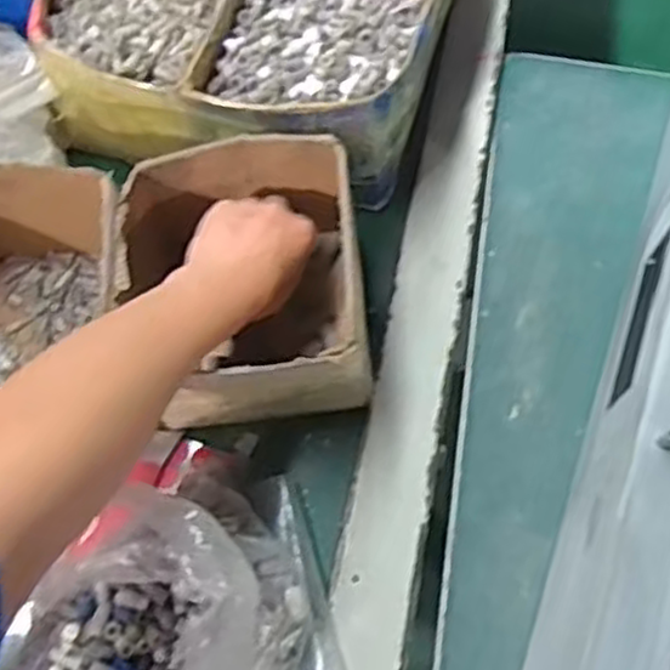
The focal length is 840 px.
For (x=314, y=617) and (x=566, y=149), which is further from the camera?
(x=566, y=149)

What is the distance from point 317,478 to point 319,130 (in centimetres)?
21.7

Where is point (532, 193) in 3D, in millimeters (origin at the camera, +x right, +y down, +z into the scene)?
(153, -110, 631)

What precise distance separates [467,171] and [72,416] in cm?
35.9

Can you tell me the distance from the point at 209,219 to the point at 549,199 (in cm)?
26.7

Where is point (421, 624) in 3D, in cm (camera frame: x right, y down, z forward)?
(5.5, 16.7, 54.5)

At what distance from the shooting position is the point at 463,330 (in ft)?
1.913

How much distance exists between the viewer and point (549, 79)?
2.186 feet

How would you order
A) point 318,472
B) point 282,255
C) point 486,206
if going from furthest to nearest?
point 486,206
point 318,472
point 282,255

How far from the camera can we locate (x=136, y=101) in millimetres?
530

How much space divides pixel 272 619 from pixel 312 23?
366 millimetres

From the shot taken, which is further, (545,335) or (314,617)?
(545,335)

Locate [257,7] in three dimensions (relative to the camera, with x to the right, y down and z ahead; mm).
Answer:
(-54, -226, 560)

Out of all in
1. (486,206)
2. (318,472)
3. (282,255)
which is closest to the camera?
(282,255)

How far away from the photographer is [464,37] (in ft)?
2.164

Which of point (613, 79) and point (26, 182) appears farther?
point (613, 79)

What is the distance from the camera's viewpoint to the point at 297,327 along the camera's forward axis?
0.578 meters

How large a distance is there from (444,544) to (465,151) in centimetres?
27.5

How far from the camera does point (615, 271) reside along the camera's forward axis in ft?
1.985

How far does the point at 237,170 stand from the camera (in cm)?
53.7

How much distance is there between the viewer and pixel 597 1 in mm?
1486

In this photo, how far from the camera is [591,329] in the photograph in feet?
1.941

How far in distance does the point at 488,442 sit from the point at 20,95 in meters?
0.387
